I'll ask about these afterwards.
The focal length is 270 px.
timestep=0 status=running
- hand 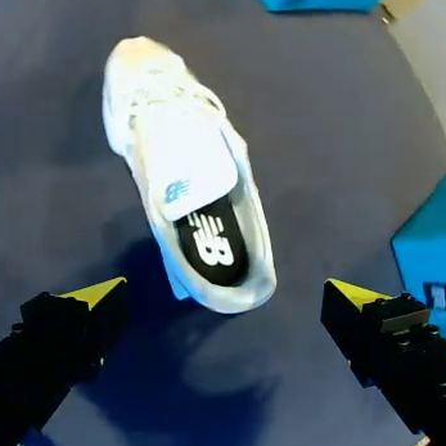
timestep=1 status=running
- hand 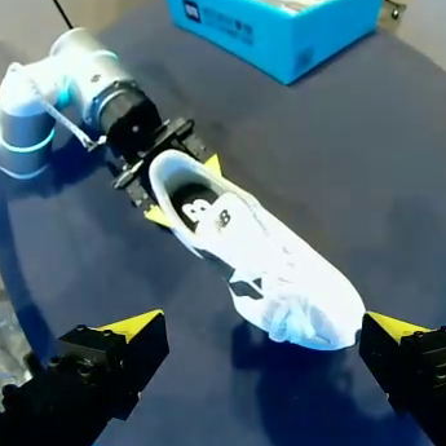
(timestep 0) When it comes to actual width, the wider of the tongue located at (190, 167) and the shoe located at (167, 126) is the shoe.
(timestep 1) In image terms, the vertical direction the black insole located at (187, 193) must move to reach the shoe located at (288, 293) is down.
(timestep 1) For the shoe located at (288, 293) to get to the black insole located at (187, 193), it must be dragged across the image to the left.
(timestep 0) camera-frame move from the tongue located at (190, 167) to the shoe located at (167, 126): 0.02 metres left, 0.03 metres up and 0.01 metres forward
